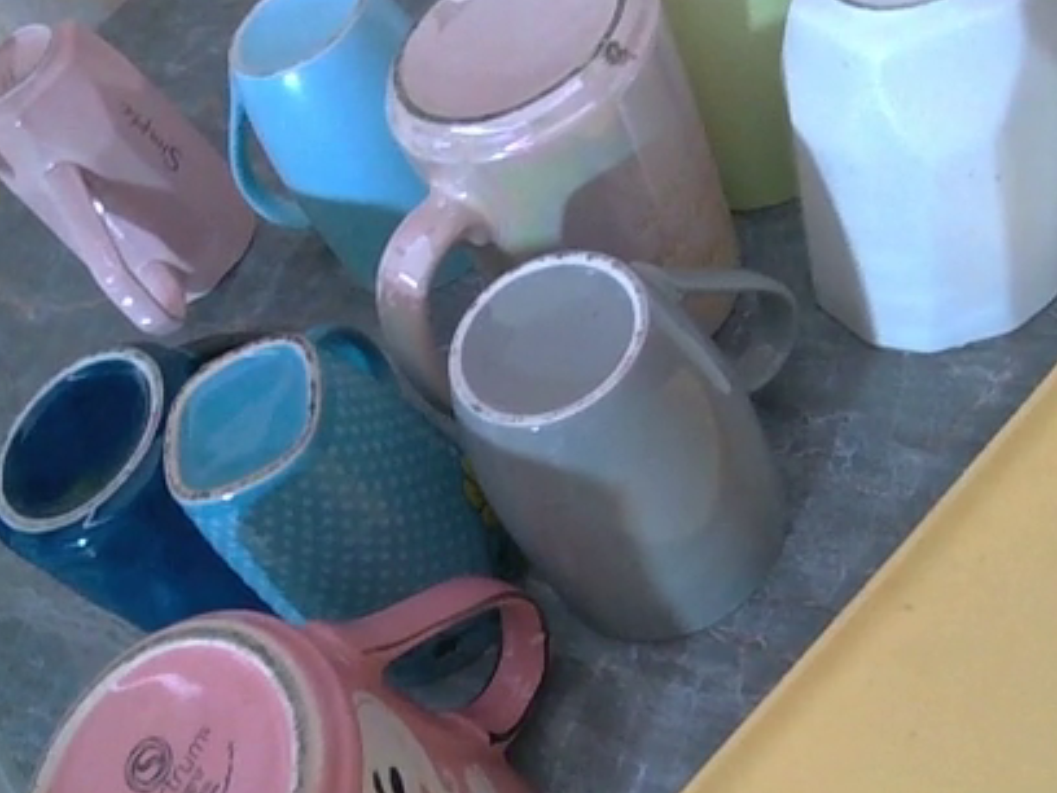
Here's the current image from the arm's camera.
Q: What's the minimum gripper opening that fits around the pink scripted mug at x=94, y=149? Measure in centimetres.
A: 7.5 cm
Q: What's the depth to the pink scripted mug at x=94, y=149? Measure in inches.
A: 16.2 in
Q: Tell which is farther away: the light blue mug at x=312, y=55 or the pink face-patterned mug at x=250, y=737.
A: The light blue mug
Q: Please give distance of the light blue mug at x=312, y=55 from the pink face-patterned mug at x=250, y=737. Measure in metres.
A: 0.244 m
